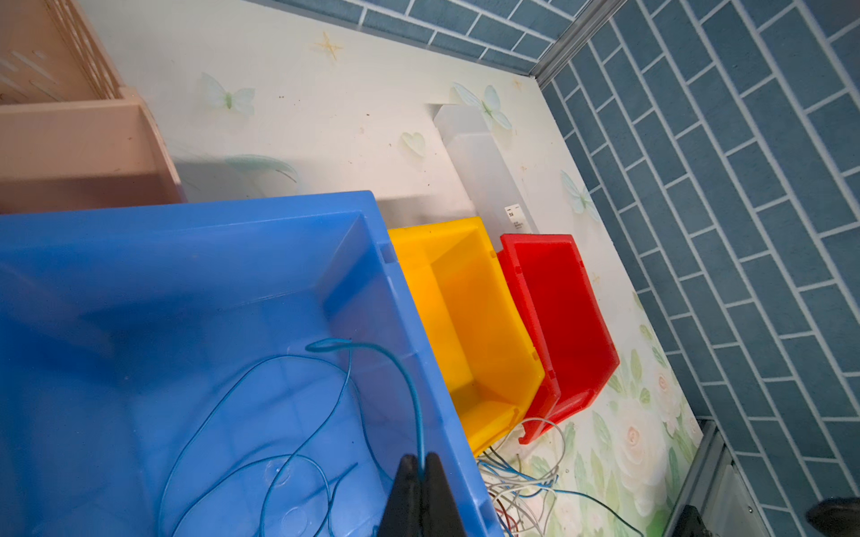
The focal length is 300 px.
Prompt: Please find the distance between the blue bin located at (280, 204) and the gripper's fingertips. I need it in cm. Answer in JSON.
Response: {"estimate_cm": 12.0}

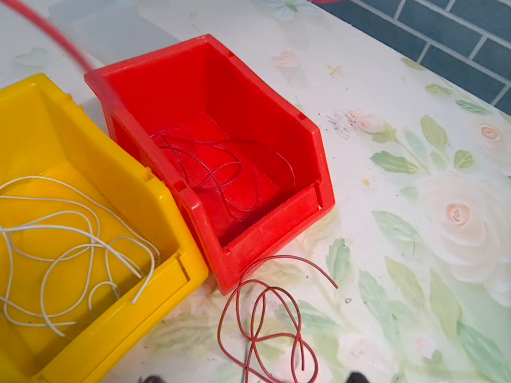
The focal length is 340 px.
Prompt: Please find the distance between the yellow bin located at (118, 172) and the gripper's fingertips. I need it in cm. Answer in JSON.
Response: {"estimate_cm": 16.5}

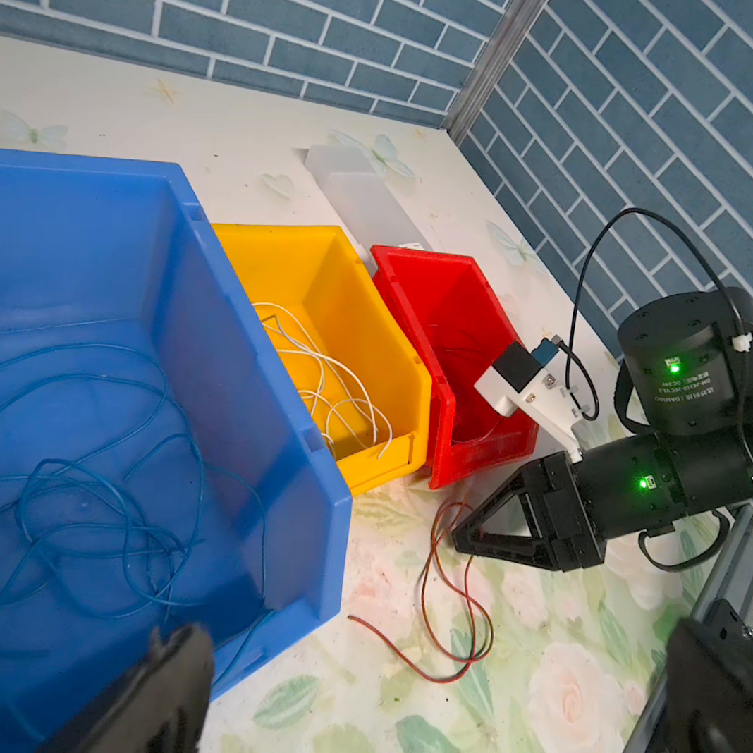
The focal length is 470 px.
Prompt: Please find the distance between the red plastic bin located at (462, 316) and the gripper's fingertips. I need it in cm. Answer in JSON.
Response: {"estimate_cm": 36.5}

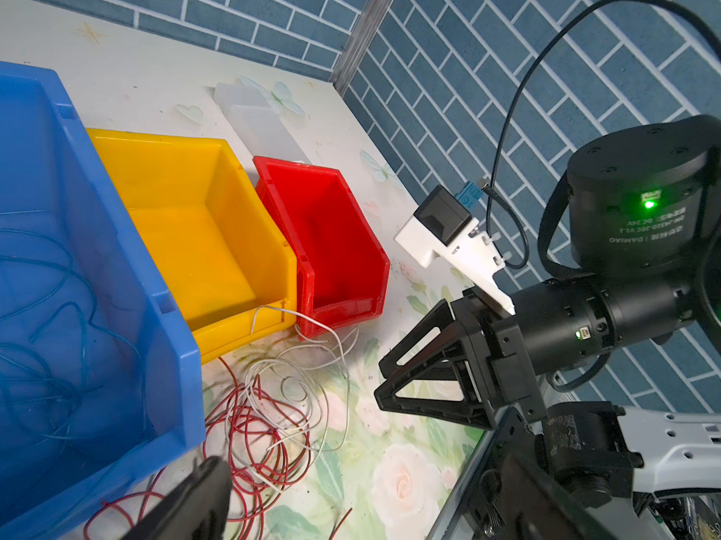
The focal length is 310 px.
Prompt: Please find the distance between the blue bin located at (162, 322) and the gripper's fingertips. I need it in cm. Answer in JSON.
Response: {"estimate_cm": 12.9}

